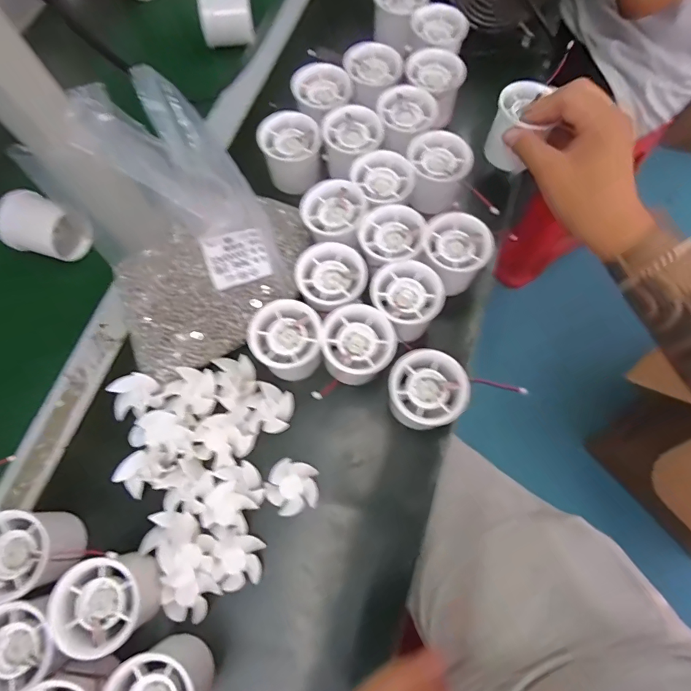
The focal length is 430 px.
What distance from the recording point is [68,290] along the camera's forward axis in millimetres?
576

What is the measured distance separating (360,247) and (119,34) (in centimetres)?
53.8

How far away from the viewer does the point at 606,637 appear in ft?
1.23

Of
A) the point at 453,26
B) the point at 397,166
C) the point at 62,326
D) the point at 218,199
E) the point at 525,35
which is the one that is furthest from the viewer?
the point at 62,326

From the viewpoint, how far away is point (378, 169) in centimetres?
39.6

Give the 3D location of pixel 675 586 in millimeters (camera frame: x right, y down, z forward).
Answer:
(809, 591, 1047)

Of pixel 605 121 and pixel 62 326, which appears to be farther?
pixel 62 326

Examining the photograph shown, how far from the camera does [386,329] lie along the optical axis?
0.34 meters

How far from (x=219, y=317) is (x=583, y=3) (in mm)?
790

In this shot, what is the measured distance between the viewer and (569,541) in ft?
1.45

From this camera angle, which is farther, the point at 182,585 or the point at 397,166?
the point at 397,166

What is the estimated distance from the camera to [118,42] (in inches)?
23.87

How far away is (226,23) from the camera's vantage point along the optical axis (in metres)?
0.48

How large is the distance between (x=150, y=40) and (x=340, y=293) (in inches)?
21.72

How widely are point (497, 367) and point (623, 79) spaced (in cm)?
77.4

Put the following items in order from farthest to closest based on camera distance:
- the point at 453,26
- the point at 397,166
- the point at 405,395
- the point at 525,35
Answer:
1. the point at 525,35
2. the point at 453,26
3. the point at 397,166
4. the point at 405,395

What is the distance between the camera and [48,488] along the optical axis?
0.35 meters

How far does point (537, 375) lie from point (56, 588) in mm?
1196

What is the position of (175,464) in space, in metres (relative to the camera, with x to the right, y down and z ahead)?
(-0.136, 0.095, 0.342)

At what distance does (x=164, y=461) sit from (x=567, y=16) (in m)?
0.89

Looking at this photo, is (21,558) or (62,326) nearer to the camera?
(21,558)

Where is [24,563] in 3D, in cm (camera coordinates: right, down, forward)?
(-22.1, 15.0, 29.4)

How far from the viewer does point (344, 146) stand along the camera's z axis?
40.4 centimetres
